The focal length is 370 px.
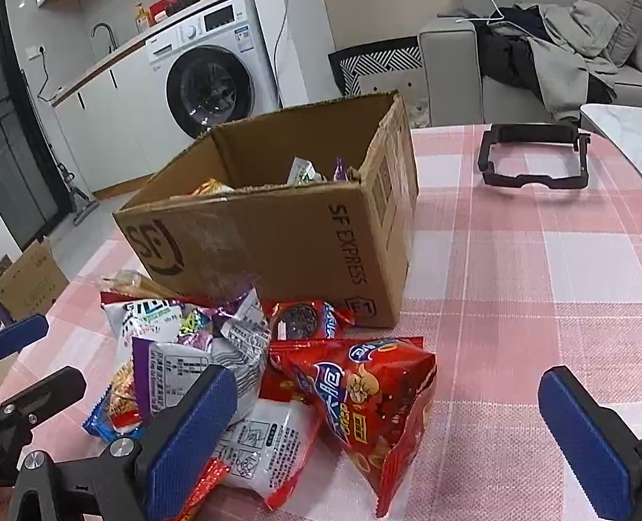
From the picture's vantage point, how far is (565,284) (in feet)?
0.762

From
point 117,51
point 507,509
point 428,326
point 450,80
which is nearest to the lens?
point 507,509

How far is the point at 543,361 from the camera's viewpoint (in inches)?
7.68

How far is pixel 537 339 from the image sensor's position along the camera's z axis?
208 millimetres

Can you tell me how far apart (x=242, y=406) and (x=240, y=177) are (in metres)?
0.296

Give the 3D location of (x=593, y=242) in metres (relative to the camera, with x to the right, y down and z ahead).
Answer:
(0.233, -0.017, 0.253)

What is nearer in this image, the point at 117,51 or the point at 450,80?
the point at 450,80

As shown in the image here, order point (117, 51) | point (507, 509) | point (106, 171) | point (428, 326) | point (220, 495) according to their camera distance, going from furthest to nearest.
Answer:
1. point (106, 171)
2. point (117, 51)
3. point (428, 326)
4. point (220, 495)
5. point (507, 509)

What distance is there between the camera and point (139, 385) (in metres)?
0.164

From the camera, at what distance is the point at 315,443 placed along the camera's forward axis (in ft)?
0.663

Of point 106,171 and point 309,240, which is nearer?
point 309,240

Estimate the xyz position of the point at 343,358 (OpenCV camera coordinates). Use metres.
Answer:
(0.010, 0.046, 0.169)

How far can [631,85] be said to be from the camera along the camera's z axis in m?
0.893

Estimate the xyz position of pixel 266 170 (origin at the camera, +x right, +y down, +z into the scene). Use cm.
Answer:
(-6.4, -10.1, 40.6)

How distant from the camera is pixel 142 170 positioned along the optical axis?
7.935 feet

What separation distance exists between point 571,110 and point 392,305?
1.246m

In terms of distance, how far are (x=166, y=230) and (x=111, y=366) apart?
6.40 inches

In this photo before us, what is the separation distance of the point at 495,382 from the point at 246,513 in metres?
0.173

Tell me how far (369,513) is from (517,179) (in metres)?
0.314

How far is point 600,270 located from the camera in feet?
0.753

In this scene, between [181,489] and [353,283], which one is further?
[353,283]

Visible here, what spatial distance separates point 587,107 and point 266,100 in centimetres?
146.4

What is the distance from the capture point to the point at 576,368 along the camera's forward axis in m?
0.182
